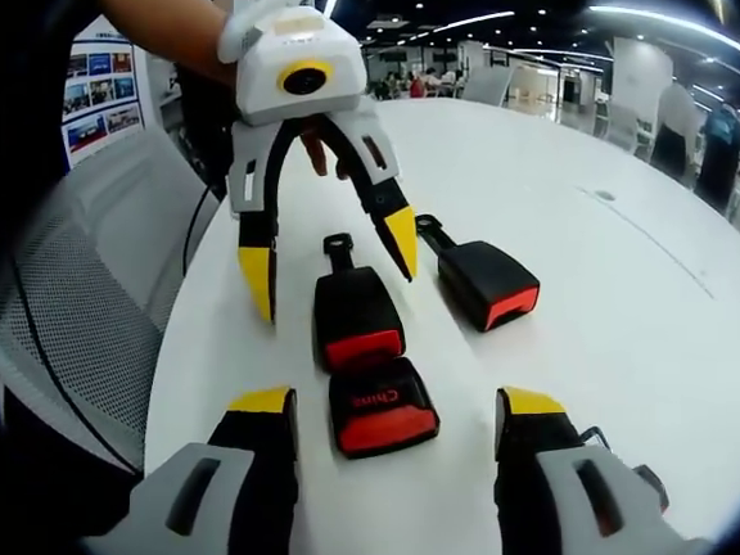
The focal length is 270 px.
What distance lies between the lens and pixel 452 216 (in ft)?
0.986

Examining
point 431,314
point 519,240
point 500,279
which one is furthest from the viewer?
point 519,240

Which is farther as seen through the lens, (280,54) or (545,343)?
(545,343)

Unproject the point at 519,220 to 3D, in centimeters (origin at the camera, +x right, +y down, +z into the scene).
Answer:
(17.8, -6.8, 28.4)

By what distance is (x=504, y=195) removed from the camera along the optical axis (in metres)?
0.336

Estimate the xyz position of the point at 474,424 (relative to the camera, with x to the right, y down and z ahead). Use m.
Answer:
(0.058, 0.084, 0.129)

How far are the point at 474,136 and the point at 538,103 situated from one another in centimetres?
514.2

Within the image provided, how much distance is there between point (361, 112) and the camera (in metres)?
0.152

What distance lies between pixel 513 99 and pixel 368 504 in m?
5.907

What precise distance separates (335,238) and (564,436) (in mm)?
254

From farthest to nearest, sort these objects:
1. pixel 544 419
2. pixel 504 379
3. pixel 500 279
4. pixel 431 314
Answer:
pixel 431 314, pixel 500 279, pixel 504 379, pixel 544 419

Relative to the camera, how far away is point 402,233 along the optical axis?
18.0 centimetres

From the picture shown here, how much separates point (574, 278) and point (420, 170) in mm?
312

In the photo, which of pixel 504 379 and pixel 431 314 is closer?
pixel 504 379

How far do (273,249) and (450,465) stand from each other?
165 mm

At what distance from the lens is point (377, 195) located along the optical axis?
0.169 metres

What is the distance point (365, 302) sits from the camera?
16.8 centimetres

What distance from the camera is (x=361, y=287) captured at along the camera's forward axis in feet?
0.589

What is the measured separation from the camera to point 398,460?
0.120 m

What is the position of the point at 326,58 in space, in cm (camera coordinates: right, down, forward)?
(-2.3, -10.7, 10.0)

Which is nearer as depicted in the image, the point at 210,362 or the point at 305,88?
the point at 305,88

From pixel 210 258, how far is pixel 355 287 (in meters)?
0.220

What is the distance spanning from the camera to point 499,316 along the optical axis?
0.537 feet
